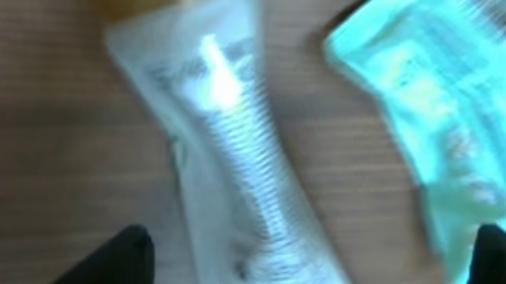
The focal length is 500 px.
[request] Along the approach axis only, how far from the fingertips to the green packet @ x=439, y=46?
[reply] Approximately 3.8 inches.
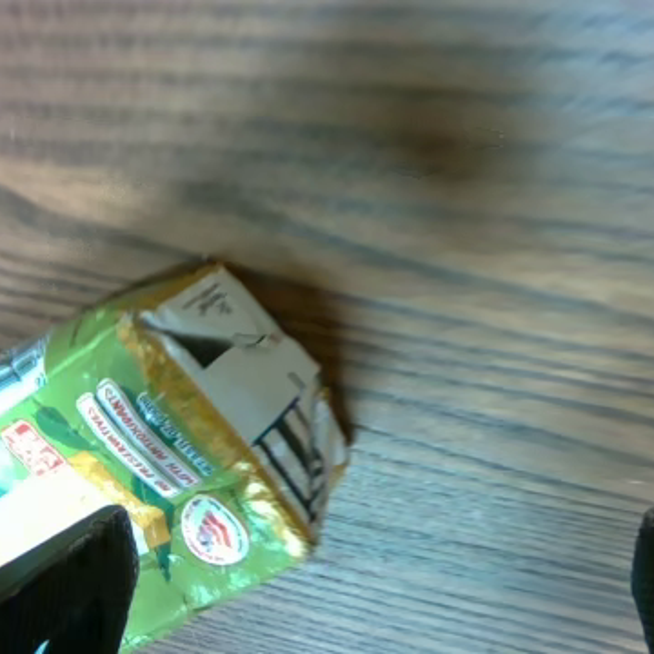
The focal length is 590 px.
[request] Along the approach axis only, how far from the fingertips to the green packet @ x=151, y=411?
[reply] Approximately 0.5 inches.
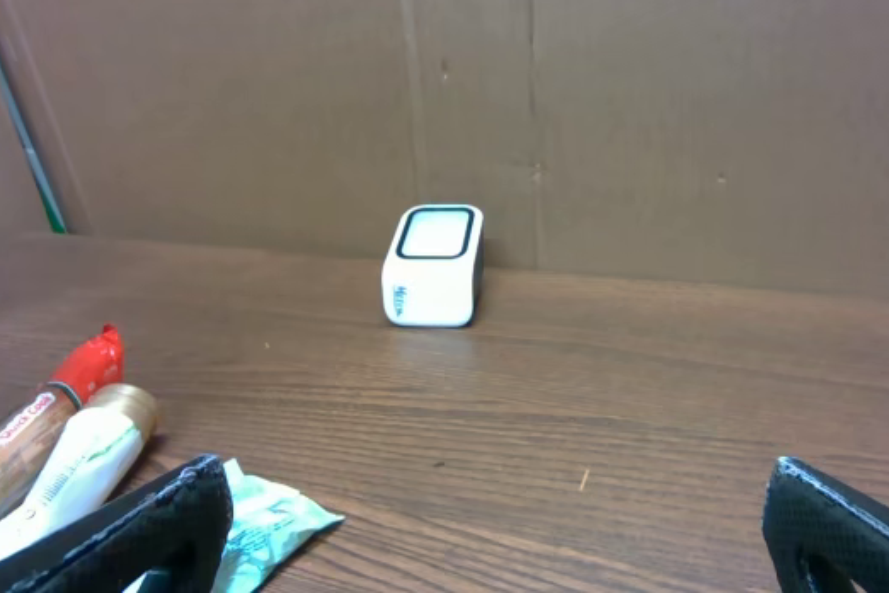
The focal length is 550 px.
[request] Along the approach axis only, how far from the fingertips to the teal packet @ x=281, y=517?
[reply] Approximately 5.9 inches.
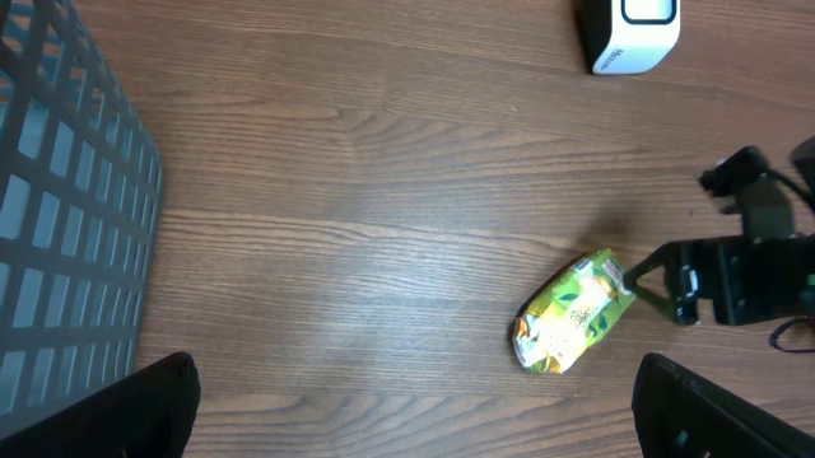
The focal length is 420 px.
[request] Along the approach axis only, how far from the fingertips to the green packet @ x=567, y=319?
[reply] Approximately 9.4 inches.
